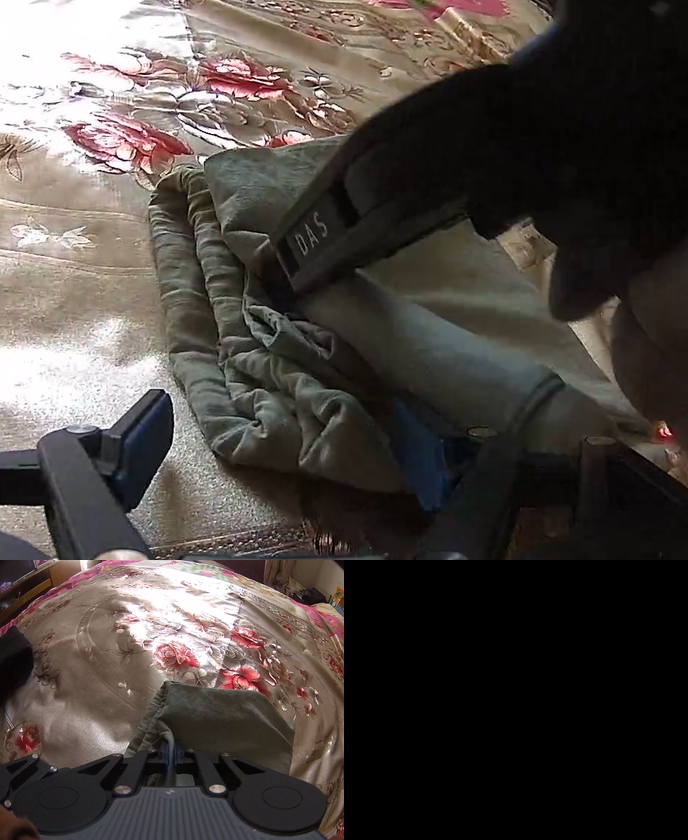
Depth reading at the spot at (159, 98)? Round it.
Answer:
approximately 15 inches
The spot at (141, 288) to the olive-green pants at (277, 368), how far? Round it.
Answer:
approximately 4 inches
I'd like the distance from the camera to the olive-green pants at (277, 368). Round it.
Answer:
approximately 7 inches
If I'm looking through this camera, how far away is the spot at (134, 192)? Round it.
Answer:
approximately 11 inches
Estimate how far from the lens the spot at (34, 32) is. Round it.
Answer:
approximately 16 inches
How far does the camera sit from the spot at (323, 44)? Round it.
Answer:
approximately 26 inches
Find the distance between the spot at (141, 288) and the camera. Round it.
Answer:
approximately 9 inches
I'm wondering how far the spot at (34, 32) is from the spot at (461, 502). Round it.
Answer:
approximately 20 inches
